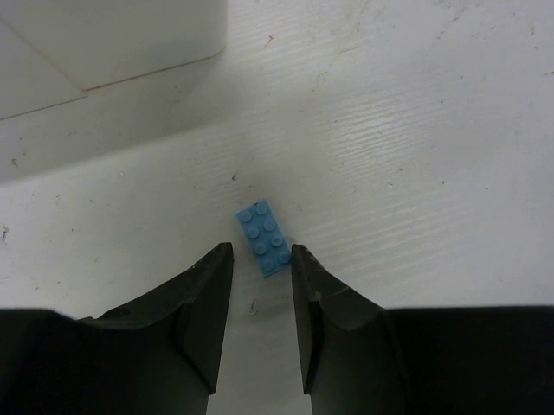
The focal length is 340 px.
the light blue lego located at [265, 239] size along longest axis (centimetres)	3.3
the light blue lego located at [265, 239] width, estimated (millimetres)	16
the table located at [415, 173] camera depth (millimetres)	161
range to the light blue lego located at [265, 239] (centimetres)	15.5
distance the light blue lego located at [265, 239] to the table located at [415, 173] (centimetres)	7.9
